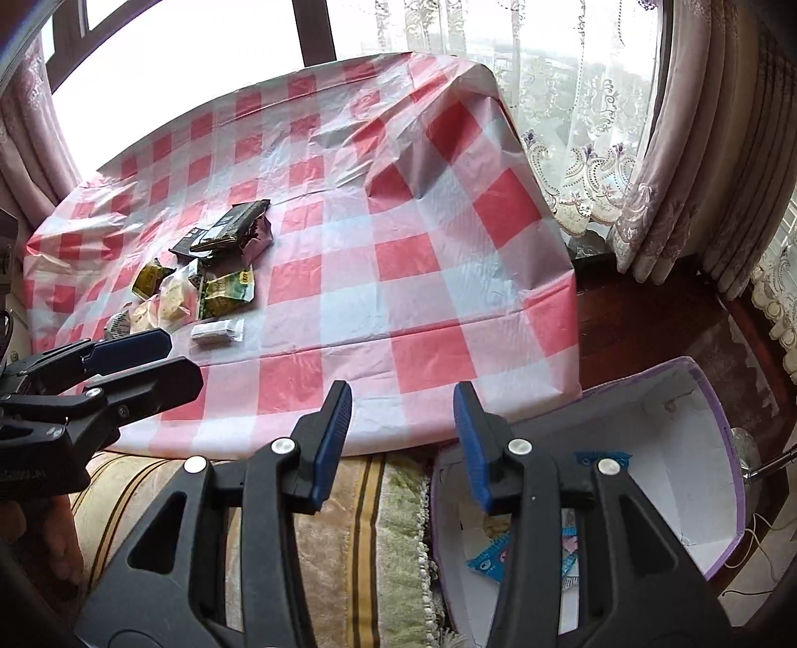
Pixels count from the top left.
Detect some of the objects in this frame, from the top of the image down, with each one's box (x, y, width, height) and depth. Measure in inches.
1. checkered tablecloth: [24, 54, 556, 405]; 11.7 in
2. black snack packet: [189, 199, 81, 55]; 12.2 in
3. green snack packet: [131, 260, 43, 41]; 11.9 in
4. clear snack packet: [158, 264, 40, 68]; 10.9 in
5. green snack packet: [197, 266, 58, 54]; 10.5 in
6. white wrapped snack: [190, 319, 54, 27]; 9.8 in
7. blue snack packet: [574, 451, 58, 20]; 10.8 in
8. blue snack packet: [467, 534, 42, 49]; 8.4 in

